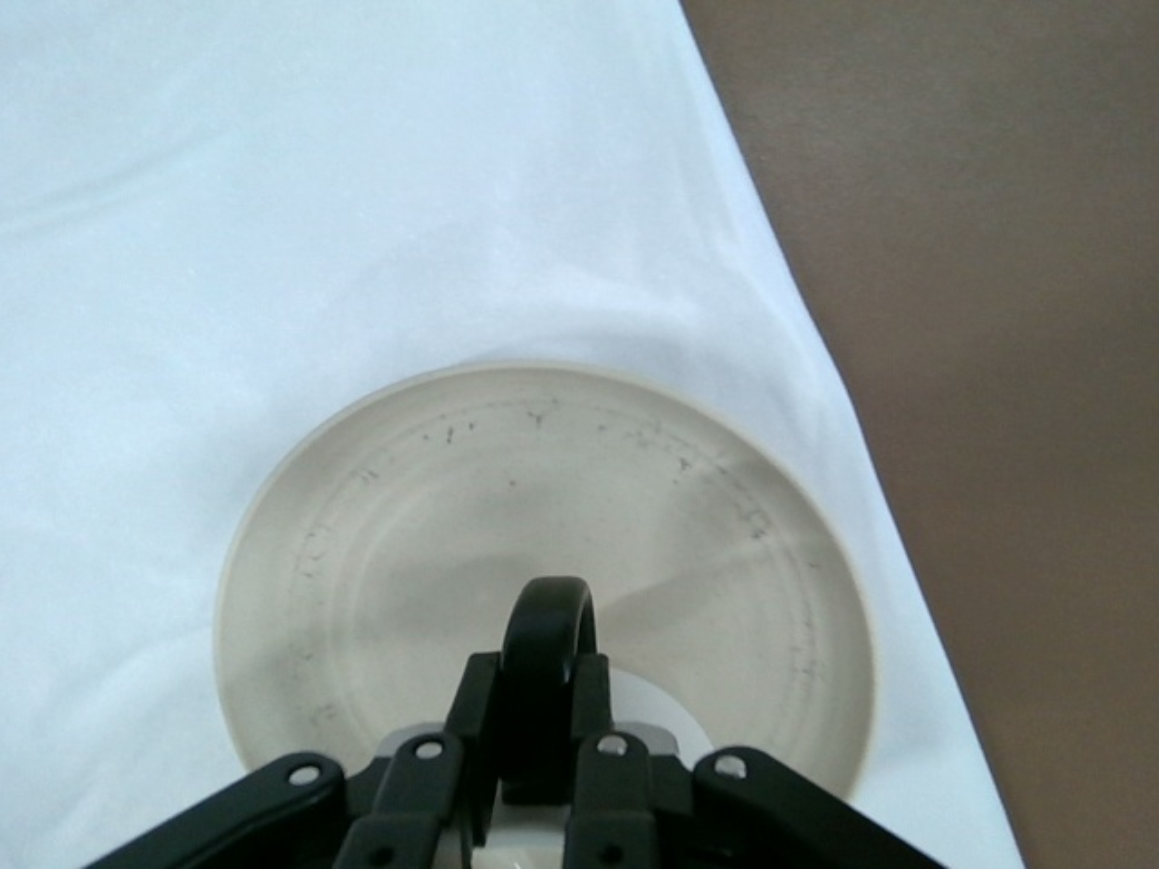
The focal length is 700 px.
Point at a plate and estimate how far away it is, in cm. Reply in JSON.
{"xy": [384, 553], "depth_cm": 25.7}
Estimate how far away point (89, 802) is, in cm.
30.2
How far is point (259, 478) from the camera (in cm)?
26.1
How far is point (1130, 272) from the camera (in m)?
0.221
